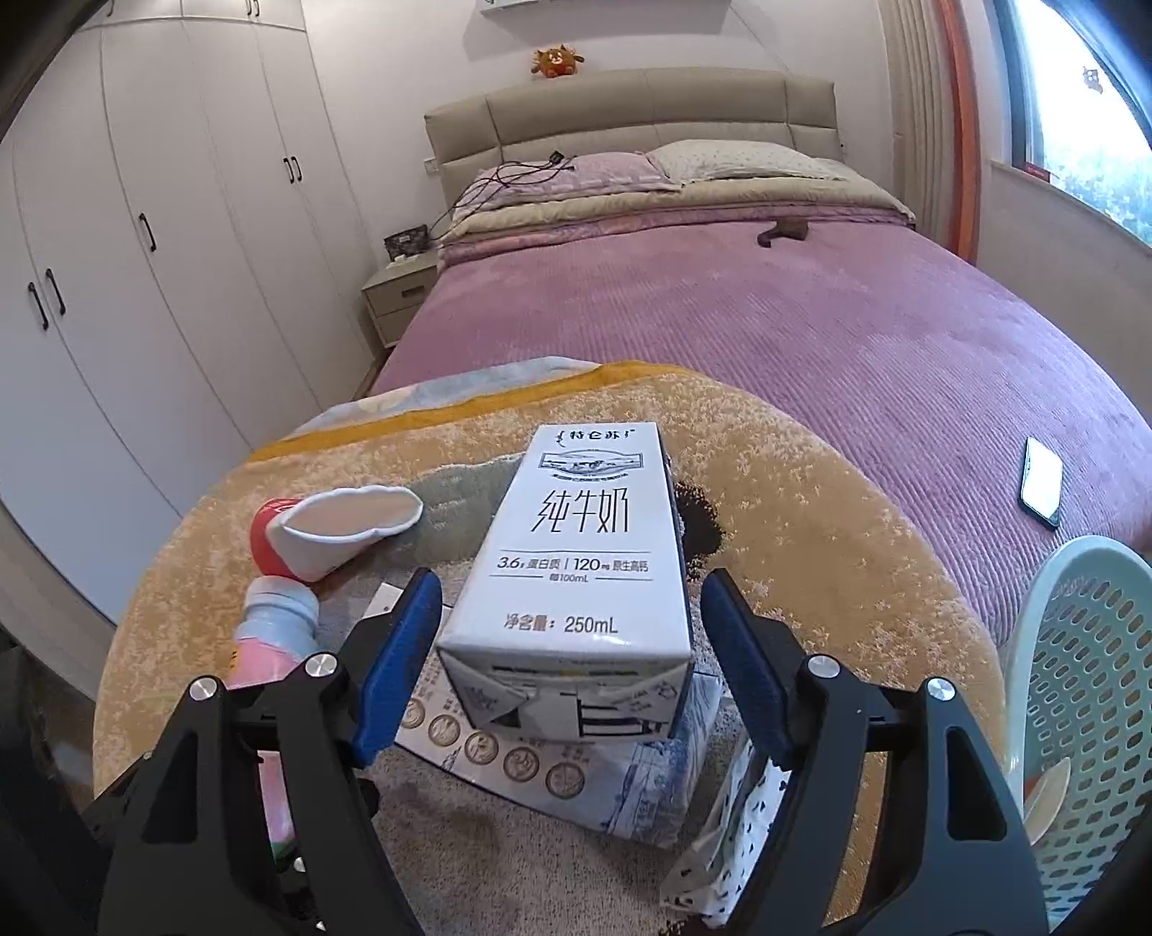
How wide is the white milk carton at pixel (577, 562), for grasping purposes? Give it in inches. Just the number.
2.0
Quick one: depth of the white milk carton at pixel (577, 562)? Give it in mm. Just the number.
106
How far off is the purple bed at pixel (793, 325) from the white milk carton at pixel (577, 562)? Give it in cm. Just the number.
73.7
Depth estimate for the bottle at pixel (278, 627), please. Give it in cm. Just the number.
15.1
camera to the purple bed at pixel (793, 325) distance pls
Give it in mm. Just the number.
678
